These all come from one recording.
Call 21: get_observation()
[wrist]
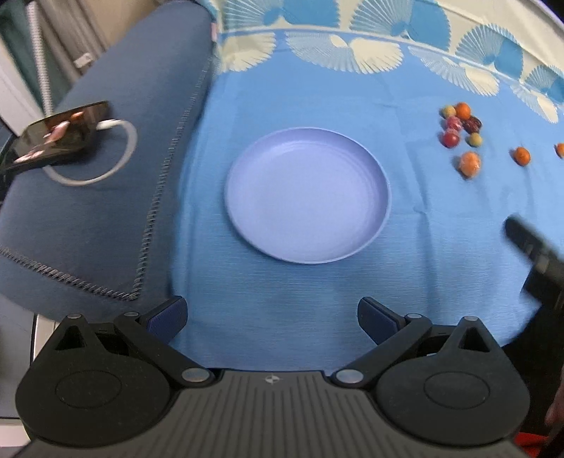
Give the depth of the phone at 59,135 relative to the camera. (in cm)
19.4 cm
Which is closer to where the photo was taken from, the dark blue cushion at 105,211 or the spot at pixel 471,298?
the dark blue cushion at 105,211
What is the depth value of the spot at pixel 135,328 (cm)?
7.9 cm
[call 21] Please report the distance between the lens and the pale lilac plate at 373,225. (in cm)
29.2 cm
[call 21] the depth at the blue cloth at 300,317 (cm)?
27.2 cm
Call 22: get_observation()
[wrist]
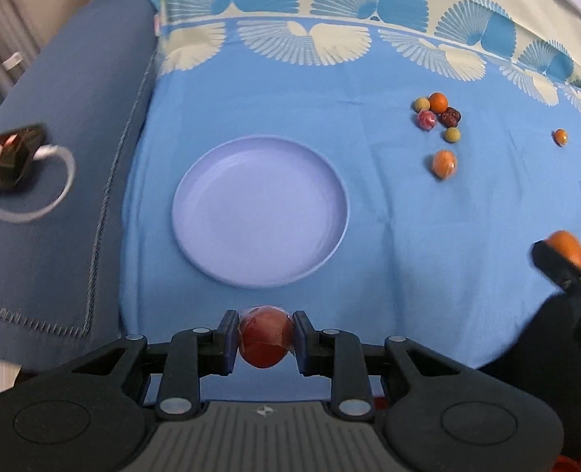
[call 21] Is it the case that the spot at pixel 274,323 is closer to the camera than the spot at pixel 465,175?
yes
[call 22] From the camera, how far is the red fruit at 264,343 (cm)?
13.4 cm
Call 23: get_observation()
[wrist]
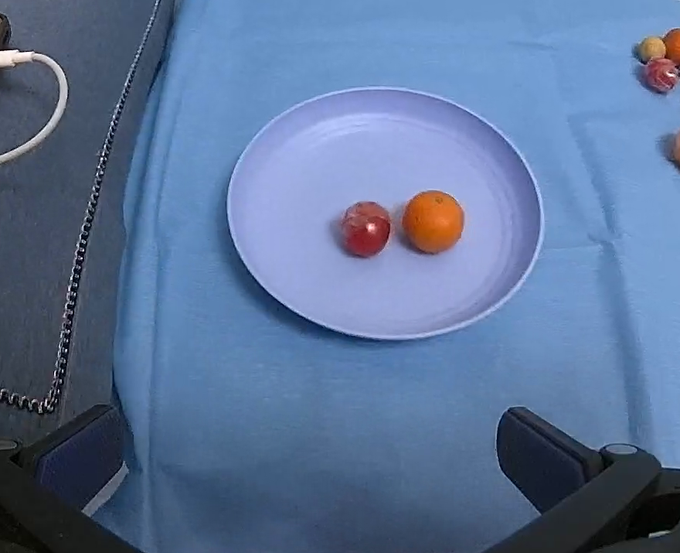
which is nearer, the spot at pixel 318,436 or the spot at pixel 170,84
the spot at pixel 318,436
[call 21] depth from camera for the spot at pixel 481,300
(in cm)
24.7 cm
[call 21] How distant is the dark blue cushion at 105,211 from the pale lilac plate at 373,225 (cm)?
29.0 cm
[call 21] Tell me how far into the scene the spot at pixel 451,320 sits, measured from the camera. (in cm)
24.6 cm
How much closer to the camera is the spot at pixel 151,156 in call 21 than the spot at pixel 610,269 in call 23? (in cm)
6.8 cm
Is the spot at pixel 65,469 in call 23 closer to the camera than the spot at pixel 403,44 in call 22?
yes
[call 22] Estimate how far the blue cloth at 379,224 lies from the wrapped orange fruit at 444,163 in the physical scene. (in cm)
14.0 cm
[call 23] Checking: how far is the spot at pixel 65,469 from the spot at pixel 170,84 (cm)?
39.3 cm
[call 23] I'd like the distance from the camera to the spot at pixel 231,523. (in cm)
28.0 cm
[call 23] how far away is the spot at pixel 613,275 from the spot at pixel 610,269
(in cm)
0.5 cm
